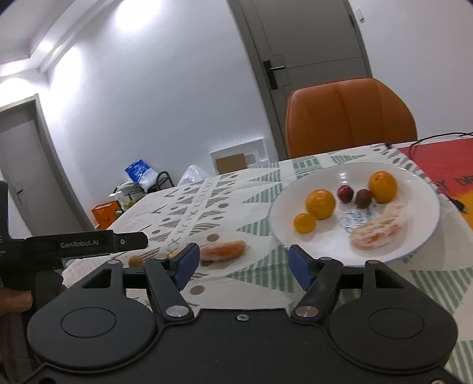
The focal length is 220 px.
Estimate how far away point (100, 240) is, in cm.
16.5
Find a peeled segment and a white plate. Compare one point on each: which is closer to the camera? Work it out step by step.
Peeled segment: pixel (221, 251), depth ≈ 26.1 cm
White plate: pixel (422, 236), depth ≈ 14.8 cm
Compare the depths: 14.8 < 26.1
Closer to the camera: white plate
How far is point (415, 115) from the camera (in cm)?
89.9
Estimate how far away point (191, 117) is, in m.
1.70
